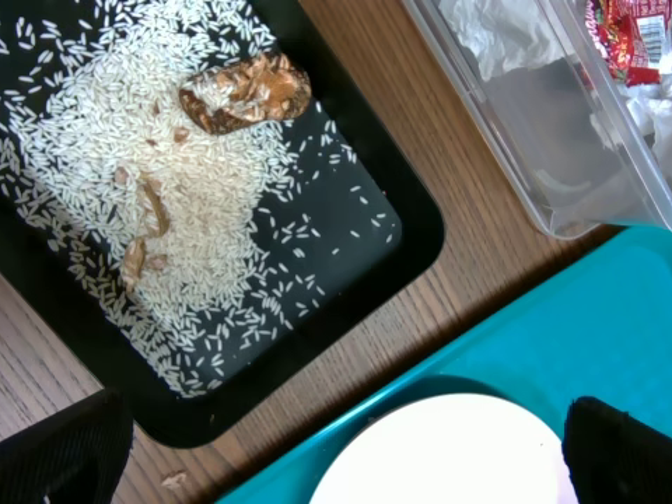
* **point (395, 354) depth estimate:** 28.4 centimetres.
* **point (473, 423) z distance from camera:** 28.5 centimetres.
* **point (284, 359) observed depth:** 25.8 centimetres.
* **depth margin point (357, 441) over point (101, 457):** 18.1 centimetres.
